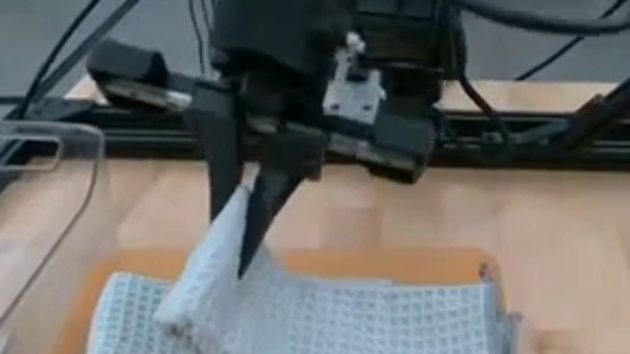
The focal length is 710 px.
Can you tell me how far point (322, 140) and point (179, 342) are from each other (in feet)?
0.42

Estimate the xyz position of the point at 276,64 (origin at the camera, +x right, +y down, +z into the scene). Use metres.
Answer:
(-0.017, -0.053, 0.347)

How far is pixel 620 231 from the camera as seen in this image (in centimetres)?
53.7

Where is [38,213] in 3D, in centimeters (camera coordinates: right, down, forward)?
(-23.5, 3.3, 61.5)

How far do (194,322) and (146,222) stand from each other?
10.52 inches

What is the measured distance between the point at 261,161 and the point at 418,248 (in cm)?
20.0

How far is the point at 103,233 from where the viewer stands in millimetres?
583

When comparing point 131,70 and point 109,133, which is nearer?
point 131,70

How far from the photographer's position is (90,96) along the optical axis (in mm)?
800

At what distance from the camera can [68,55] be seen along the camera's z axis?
3.17 metres

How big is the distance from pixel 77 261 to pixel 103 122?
201mm

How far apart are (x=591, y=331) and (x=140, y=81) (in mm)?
320

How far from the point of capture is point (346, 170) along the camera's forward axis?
25.12 inches

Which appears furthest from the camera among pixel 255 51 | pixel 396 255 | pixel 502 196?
pixel 502 196

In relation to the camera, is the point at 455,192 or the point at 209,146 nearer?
the point at 209,146

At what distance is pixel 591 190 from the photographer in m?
0.59

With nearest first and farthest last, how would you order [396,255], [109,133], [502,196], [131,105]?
[131,105] → [396,255] → [502,196] → [109,133]

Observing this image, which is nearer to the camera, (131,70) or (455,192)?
(131,70)

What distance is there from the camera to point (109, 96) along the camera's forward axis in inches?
15.64

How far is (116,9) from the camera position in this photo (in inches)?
130.60

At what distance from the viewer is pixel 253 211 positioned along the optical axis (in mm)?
368

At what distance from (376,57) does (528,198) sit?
0.17 meters

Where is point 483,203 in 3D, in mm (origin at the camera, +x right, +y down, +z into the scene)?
(141, 22, 581)
